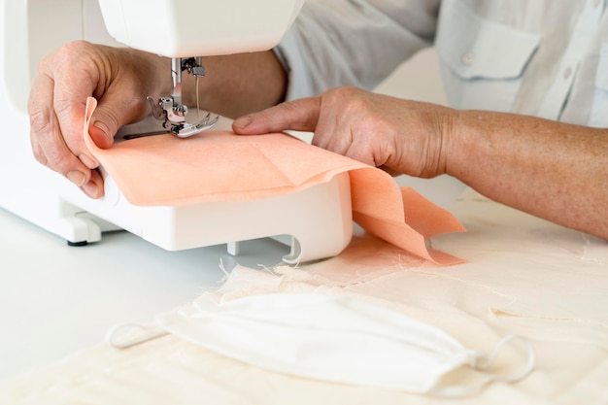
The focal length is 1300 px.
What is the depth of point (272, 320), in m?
0.729
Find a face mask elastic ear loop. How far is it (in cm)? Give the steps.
Position in the image: (491, 377)
Edge pixels: (437, 395), (533, 348)
Size in the image = sqrt((533 - 437)^2 + (395 - 348)^2) = 107 px
Real size ≈ 5.8 cm
Depth = focal length * real size / size in the image = 1300 * 5.8 / 107 = 70.5 cm
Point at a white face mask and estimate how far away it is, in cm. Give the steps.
Position in the image: (330, 340)
Edge pixels: (115, 328), (531, 369)
Size in the image = sqrt((531 - 115)^2 + (369 - 328)^2) = 418 px
Real size ≈ 22.9 cm
Depth = focal length * real size / size in the image = 1300 * 22.9 / 418 = 71.2 cm
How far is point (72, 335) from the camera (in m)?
0.762
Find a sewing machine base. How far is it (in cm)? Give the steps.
Position in the image: (225, 219)
Edge pixels: (68, 211), (351, 222)
Size in the image = sqrt((351 - 68)^2 + (222 - 211)^2) = 283 px
Real size ≈ 18.7 cm
Depth = focal length * real size / size in the image = 1300 * 18.7 / 283 = 85.9 cm
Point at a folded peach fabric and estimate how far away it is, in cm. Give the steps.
Position in the image: (267, 180)
Edge pixels: (86, 145), (459, 223)
Size in the image = sqrt((459 - 86)^2 + (223 - 145)^2) = 381 px
Real size ≈ 24.8 cm
Depth = focal length * real size / size in the image = 1300 * 24.8 / 381 = 84.6 cm
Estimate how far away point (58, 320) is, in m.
0.785
